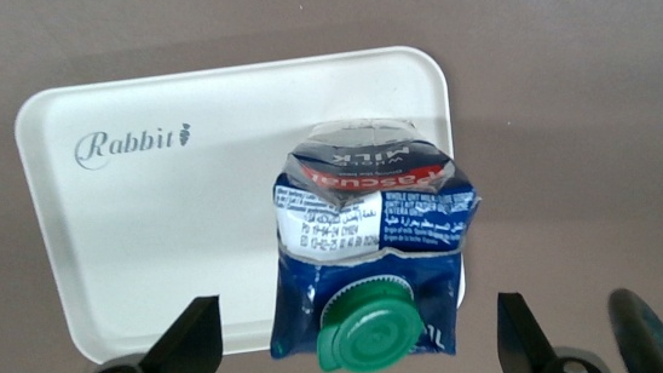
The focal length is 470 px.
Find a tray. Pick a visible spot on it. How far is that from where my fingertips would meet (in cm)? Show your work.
Where the fingertips would meet: at (359, 302), depth ≈ 16.4 cm
Tray: at (151, 171), depth ≈ 33.6 cm
Ahead = object depth - fingertip depth = 33.6 - 16.4 = 17.2 cm
Right of the fingertips ≈ -16.1 cm
Down from the fingertips ≈ -3.1 cm
Distance = √(ahead² + right² + down²) = √(17.2² + (-16.1)² + (-3.1)²) = 23.8 cm
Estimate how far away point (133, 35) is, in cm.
32.4
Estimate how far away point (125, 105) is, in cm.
32.8
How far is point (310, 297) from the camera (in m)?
0.143
